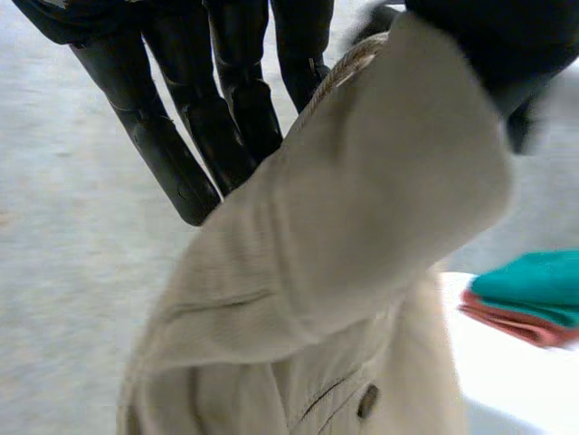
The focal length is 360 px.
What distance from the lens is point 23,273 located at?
55.9 centimetres

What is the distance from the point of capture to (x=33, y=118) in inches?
22.30

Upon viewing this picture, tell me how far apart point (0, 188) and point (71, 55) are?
0.24 metres

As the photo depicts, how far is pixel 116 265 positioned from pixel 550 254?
760 millimetres

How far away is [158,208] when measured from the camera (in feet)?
2.13

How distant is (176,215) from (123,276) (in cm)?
14.2

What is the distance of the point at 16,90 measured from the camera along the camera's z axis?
0.56 metres

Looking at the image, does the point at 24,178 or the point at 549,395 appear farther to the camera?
the point at 24,178

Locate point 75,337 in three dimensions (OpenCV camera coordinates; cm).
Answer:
(-36.0, 19.6, 58.9)

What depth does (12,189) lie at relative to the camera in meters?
0.55

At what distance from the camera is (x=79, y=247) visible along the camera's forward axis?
59.3 centimetres

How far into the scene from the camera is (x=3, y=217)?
0.55 metres

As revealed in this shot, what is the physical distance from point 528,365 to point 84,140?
778 mm

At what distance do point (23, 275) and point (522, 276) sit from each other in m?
0.80

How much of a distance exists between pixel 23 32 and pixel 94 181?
25.3 cm

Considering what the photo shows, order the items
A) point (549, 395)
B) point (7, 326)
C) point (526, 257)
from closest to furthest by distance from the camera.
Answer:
point (549, 395), point (7, 326), point (526, 257)

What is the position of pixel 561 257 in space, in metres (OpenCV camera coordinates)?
(0.438, 0.060, 0.569)

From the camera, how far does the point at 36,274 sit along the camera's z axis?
566 millimetres

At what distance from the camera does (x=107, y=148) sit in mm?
613

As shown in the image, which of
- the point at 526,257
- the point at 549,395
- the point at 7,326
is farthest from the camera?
the point at 526,257

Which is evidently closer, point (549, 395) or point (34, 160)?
point (549, 395)

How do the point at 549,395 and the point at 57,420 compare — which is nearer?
the point at 549,395

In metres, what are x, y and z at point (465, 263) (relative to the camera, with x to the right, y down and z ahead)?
(0.495, 0.121, 1.000)
